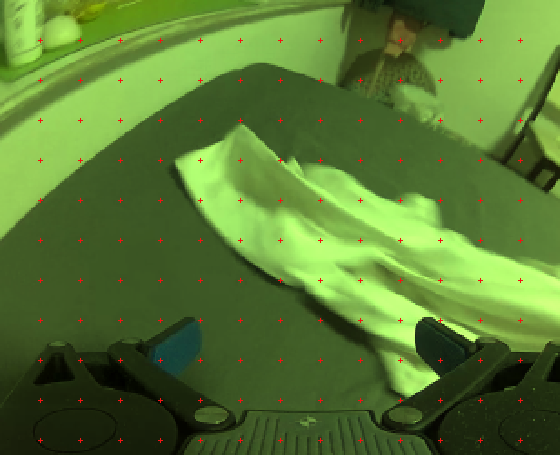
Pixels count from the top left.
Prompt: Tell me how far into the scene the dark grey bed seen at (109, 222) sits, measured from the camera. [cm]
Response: approx. 31.6 cm

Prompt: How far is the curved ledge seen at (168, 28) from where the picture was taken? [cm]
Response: approx. 38.0 cm

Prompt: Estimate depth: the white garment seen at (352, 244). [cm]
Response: approx. 31.6 cm

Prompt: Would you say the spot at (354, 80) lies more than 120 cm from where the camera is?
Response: yes

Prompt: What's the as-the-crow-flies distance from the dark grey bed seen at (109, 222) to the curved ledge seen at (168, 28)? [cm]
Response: approx. 28.3 cm

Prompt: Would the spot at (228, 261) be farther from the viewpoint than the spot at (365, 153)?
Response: no

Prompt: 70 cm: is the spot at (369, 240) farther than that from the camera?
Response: no

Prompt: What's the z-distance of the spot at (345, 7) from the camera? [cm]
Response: approx. 114.1 cm

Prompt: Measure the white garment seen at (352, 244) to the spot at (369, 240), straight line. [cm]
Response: approx. 1.8 cm

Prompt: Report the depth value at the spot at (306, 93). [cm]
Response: approx. 60.3 cm

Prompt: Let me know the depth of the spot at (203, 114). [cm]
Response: approx. 48.6 cm

